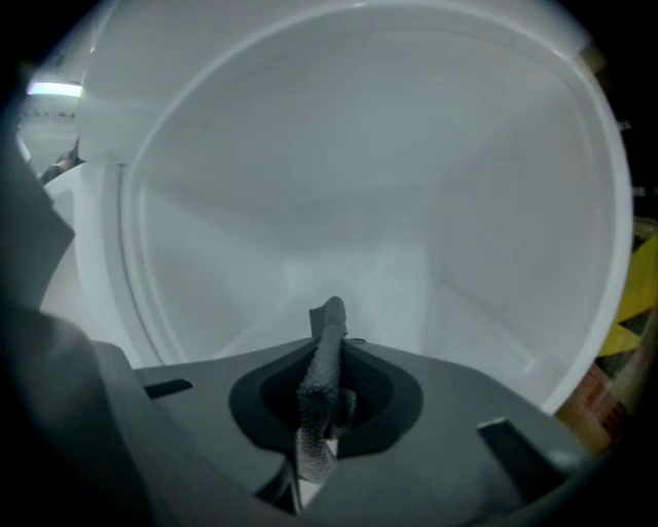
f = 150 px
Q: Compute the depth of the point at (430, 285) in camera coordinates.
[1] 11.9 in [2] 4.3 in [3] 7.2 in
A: [3]
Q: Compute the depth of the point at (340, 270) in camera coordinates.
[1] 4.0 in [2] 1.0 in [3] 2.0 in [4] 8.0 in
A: [4]
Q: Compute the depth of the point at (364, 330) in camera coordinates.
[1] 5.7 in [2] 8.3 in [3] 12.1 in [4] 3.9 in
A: [2]
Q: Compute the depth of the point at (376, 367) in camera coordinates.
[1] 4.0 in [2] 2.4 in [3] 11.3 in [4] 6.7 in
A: [2]
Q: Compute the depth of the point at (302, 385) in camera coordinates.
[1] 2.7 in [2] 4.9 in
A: [1]
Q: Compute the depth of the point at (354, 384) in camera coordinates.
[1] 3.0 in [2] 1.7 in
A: [1]
